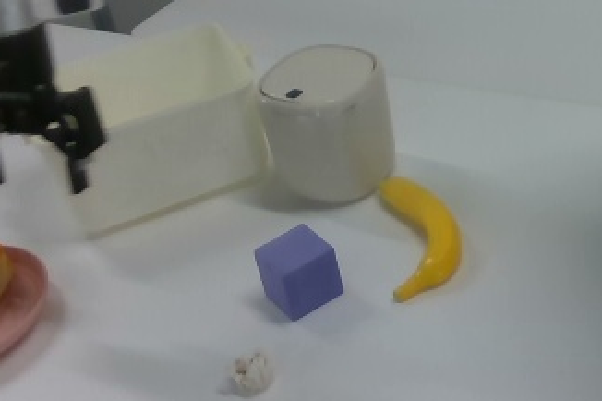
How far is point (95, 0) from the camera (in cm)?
104.0
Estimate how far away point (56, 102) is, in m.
1.049
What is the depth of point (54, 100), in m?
1.049
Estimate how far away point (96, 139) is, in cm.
106.8
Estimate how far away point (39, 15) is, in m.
1.010
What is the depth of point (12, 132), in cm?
106.6
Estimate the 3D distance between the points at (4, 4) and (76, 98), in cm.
10.6
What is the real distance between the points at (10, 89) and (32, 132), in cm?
5.6
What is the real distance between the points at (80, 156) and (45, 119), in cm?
4.7
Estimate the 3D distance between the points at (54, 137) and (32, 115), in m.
0.028
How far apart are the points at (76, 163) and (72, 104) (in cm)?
6.5
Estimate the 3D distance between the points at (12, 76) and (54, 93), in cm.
4.9
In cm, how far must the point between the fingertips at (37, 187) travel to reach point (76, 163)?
6.2
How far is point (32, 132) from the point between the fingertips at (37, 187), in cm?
6.7
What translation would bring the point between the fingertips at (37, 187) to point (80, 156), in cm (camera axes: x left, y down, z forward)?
-5.4, -3.1, -3.5
